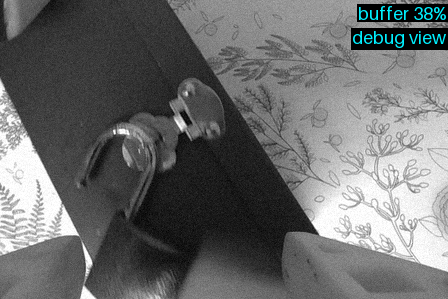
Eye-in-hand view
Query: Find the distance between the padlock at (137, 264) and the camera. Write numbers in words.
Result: five inches
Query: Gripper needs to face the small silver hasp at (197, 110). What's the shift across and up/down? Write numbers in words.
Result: right by zero inches, then up by one inch
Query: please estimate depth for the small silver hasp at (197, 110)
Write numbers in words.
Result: five inches
